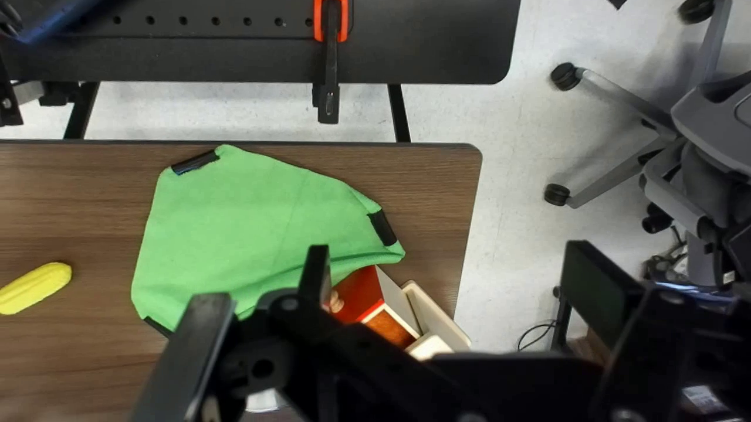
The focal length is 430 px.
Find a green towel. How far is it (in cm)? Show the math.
Pixel: (234, 220)
Edge pixels: (135, 267), (352, 188)
Size in the image = √((352 - 135)² + (267 - 188)²) = 231 px
True size ≈ 26.6 cm
Depth = focal length × true size / size in the image = 430 × 26.6 / 231 = 49.5 cm
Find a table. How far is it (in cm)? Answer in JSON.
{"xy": [436, 184], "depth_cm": 50.0}
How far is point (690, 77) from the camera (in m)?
1.23
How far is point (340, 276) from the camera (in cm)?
52.4
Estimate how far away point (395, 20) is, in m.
0.39
